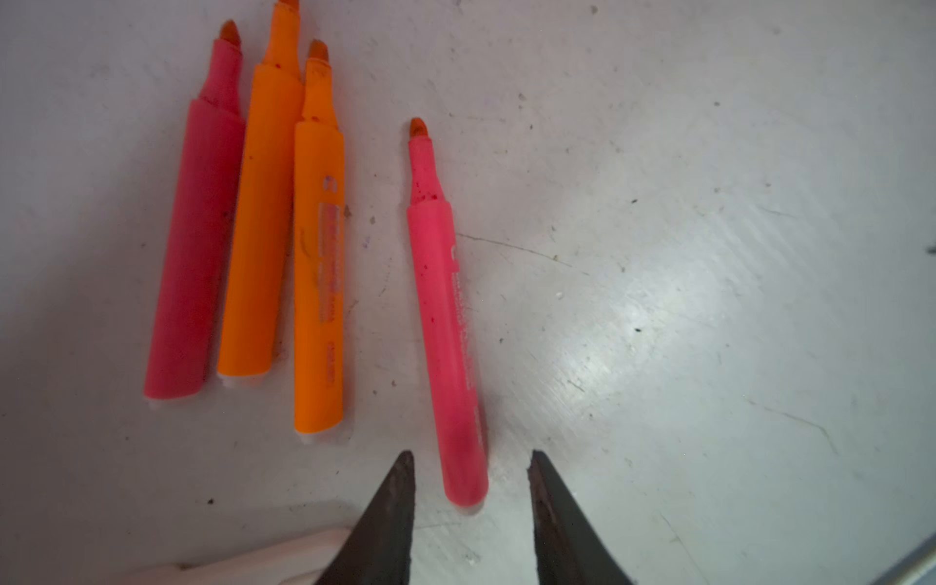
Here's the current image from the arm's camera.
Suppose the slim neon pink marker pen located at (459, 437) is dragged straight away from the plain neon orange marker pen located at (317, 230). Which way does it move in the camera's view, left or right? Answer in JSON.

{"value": "right"}

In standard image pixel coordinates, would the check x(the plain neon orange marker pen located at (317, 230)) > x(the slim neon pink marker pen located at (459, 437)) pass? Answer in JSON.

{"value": "no"}

